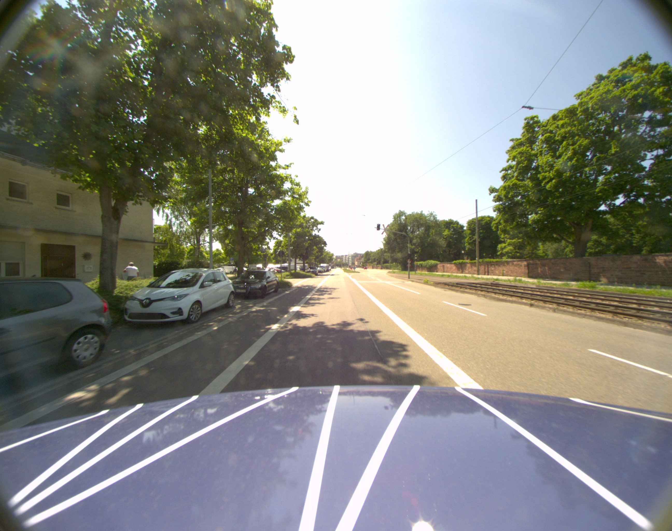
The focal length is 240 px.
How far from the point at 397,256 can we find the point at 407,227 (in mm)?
9706

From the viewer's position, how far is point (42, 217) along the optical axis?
1134cm

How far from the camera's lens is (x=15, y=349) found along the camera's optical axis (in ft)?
9.72

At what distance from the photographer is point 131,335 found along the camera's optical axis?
20.0 ft

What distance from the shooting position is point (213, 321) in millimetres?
7737

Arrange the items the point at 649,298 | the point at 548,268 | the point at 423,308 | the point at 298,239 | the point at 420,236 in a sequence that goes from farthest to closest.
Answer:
the point at 420,236, the point at 298,239, the point at 548,268, the point at 649,298, the point at 423,308

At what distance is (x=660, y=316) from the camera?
844cm

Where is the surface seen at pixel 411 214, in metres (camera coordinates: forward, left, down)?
(69.20, -21.80, -15.88)

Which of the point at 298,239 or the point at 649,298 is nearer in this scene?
the point at 649,298

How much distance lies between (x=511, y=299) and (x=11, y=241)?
77.3 feet

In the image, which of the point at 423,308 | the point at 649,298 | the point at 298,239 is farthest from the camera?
the point at 298,239

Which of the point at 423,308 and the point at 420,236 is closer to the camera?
the point at 423,308

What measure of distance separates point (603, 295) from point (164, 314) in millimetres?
20076

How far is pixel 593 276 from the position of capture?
61.6ft

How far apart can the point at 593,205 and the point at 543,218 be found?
10.4 ft

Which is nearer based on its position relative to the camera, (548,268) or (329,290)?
(329,290)

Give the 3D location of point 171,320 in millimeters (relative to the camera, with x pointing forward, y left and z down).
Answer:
(6203, 4358, 1385)

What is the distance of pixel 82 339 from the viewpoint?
4.04 meters

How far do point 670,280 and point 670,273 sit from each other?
0.46m

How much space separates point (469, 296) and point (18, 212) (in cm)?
2251

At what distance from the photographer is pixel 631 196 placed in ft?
60.7

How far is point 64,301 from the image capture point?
3.76 meters

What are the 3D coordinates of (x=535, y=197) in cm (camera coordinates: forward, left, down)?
(1922, -1612, -576)
